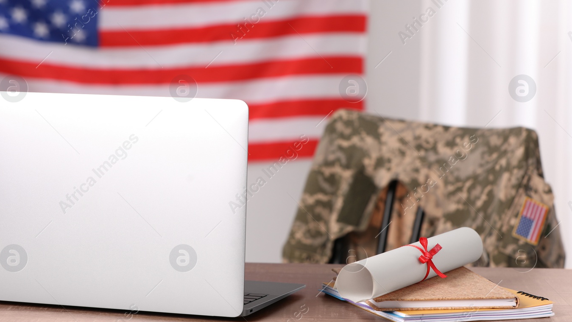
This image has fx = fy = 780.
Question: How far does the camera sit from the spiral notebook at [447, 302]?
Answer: Depth: 81.6 cm.

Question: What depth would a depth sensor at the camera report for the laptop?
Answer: 81.0 cm from the camera.

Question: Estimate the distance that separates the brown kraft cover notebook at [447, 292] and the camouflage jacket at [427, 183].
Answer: 69.5 cm or so.

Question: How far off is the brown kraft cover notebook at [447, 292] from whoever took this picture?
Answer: Approximately 82.6 cm.

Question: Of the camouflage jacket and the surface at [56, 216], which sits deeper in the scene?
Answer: The camouflage jacket lies farther out.

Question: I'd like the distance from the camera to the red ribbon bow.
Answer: It's roughly 83.9 cm from the lens.

